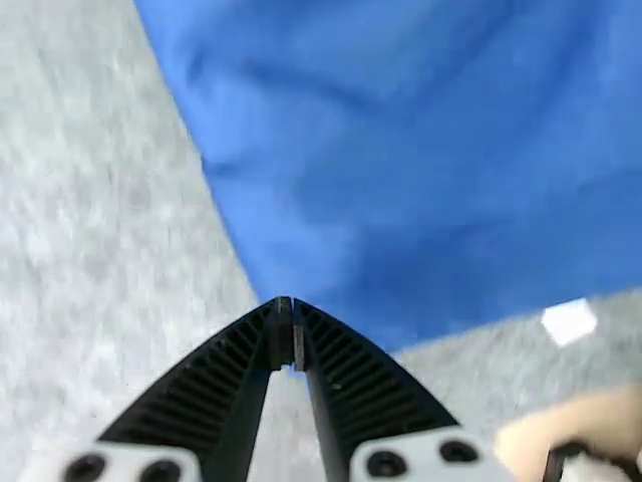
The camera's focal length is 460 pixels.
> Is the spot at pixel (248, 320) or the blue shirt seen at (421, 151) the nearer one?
spot at pixel (248, 320)
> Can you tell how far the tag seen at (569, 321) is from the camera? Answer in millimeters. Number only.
189
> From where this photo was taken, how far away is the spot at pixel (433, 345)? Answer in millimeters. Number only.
195
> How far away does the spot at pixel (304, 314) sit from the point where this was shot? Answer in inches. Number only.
4.8
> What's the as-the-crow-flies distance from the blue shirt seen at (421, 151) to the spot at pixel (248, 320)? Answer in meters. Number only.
0.086
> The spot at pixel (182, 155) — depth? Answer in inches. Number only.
6.3
